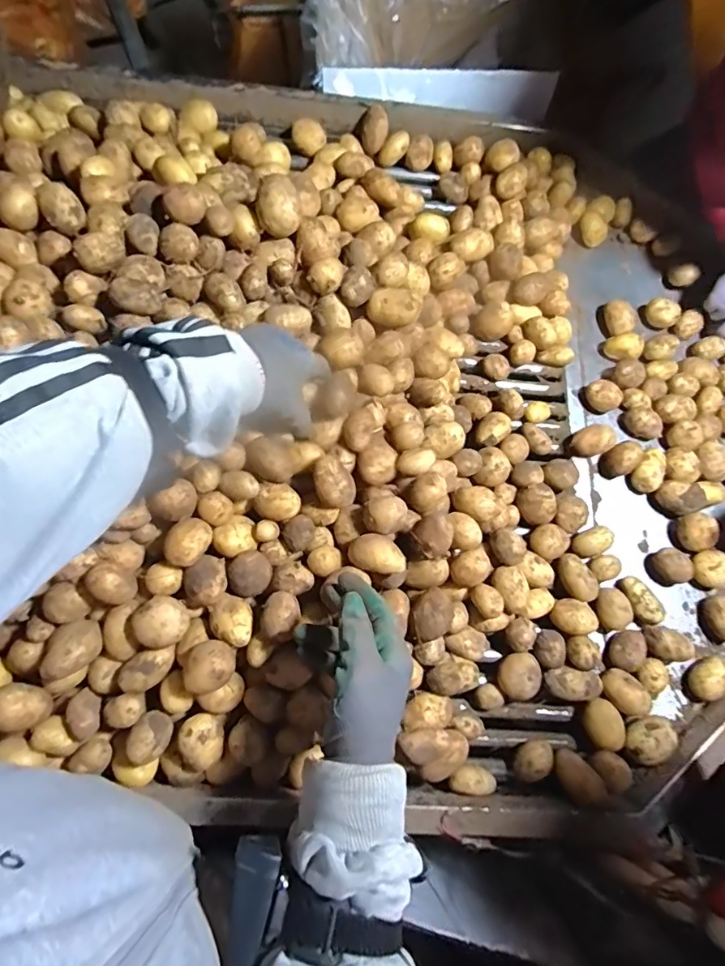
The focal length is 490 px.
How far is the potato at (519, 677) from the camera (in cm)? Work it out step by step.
Edge pixels: (519, 652), (519, 702)
Physical size ≈ 5.8 cm
Apparent size = 702 - 652 = 50 px
Depth = focal length · physical size / apparent size = 490 · 5.8 / 50 = 56.8 cm
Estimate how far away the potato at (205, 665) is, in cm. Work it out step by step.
Edge pixels: (209, 639), (209, 693)
Physical size ≈ 5.3 cm
Apparent size = 693 - 639 = 54 px
Depth = focal length · physical size / apparent size = 490 · 5.3 / 54 = 48.1 cm
